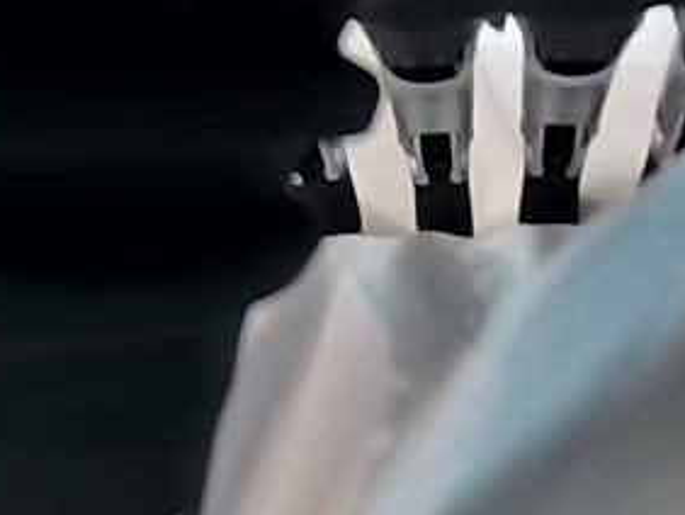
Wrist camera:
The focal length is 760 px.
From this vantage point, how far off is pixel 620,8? 10.1 cm.
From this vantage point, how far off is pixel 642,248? 13.3 cm.
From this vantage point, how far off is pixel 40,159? 5.1 cm.
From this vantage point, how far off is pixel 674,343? 11.0 cm.
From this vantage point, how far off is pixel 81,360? 5.7 cm.
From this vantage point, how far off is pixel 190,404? 6.5 cm.
